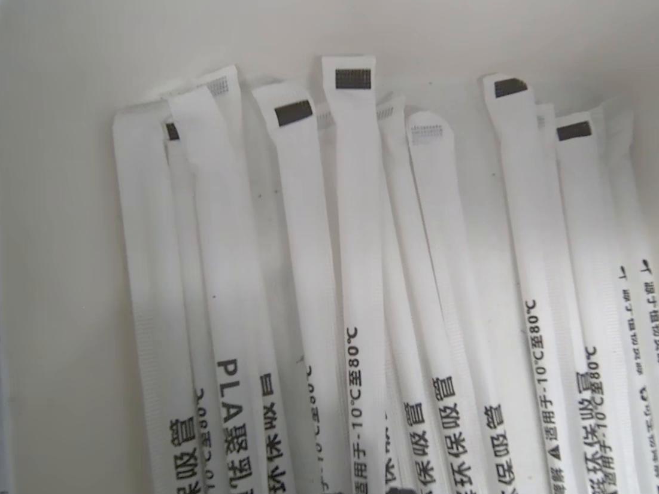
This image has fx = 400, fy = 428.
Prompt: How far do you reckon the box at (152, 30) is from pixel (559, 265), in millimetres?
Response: ~129 mm

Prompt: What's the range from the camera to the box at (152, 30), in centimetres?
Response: ~10.5 cm

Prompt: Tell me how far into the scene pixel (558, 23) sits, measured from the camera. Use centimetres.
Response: ~12.2 cm

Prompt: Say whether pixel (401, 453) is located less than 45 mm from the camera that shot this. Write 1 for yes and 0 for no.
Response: 0

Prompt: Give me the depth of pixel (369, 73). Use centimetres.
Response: ~12.4 cm

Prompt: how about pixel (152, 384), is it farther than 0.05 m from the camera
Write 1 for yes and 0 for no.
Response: 1

